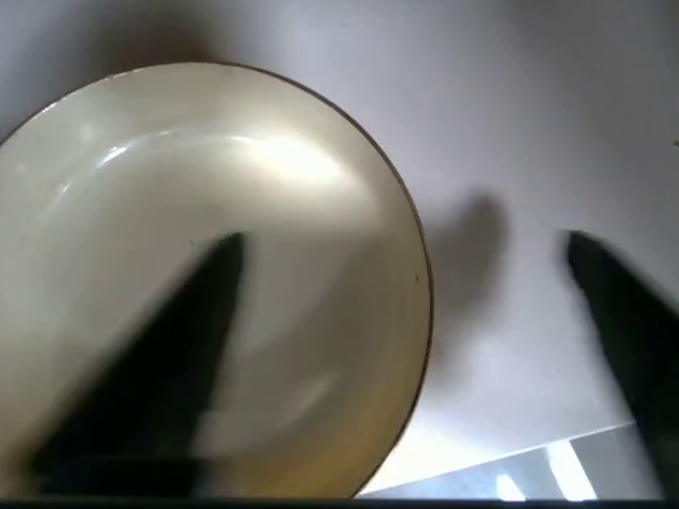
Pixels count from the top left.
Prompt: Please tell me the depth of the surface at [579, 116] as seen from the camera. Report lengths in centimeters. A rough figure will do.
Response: 15 cm

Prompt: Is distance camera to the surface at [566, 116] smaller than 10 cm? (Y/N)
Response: N

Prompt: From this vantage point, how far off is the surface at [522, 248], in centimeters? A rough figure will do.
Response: 15 cm

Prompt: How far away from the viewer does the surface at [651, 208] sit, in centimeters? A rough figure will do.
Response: 14 cm

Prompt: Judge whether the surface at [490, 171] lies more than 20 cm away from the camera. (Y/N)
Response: N

